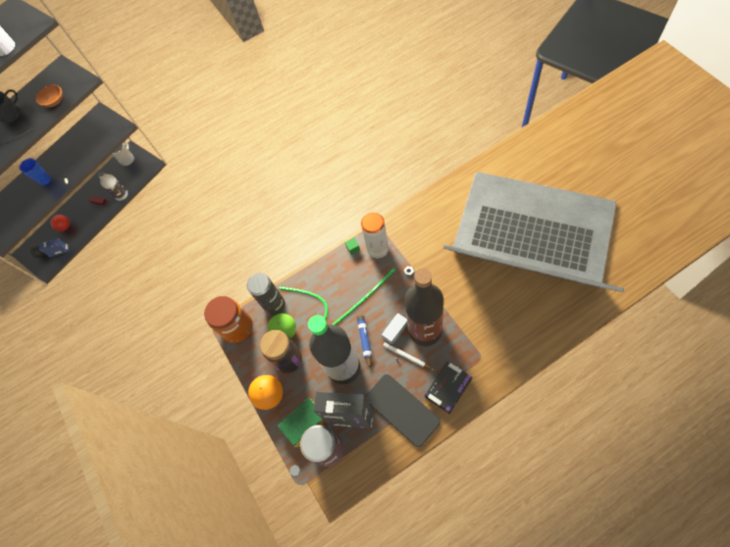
How far off is the laptop at <537, 228> from whoever took this picture?
Approx. 124.4 cm
How far off is the jar at <228, 319> from whoever took this picture?
Approx. 113.2 cm
How far off is the box at <394, 328> from whoever took this picture?
Approx. 116.9 cm
How far off is the can at <322, 446> from whoever took this picture?
Approx. 99.0 cm
